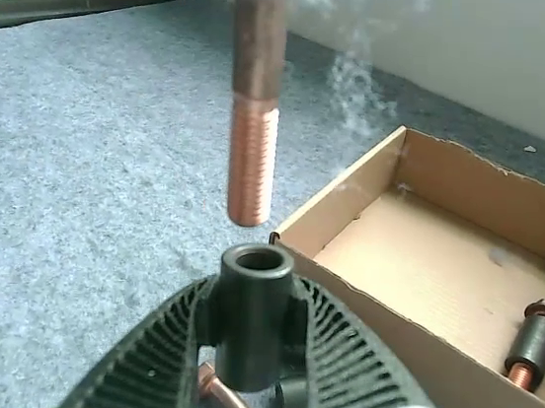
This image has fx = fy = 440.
- additional distance the spot at pixel (474, 223) beyond the spot at pixel (10, 293): 6 cm
- front-most of the spot at pixel (495, 331), the spot at pixel (348, 385): The spot at pixel (348, 385)
- nearer the camera, the spot at pixel (109, 47) or the spot at pixel (293, 126): The spot at pixel (293, 126)
